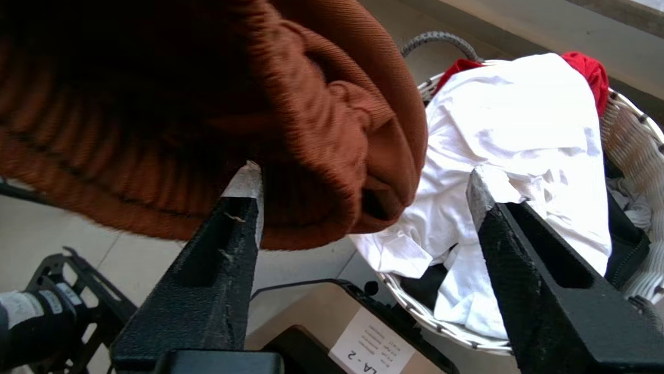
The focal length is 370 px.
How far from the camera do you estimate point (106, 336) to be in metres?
0.454

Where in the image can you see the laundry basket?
(638,148)

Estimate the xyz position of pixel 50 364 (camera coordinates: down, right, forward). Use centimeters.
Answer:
(21.9, -34.8, 45.4)

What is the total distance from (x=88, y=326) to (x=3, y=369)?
84 millimetres

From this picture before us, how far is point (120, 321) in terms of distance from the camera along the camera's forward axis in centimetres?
45.0

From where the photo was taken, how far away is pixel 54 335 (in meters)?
0.435

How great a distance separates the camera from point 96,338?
0.457 metres

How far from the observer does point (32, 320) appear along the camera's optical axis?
16.45 inches

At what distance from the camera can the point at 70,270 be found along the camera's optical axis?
0.498m

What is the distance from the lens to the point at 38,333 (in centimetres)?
42.0

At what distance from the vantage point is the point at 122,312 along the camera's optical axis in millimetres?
455

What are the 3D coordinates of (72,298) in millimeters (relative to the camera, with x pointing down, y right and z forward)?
(141, -328, 464)

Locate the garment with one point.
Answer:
(314, 125)
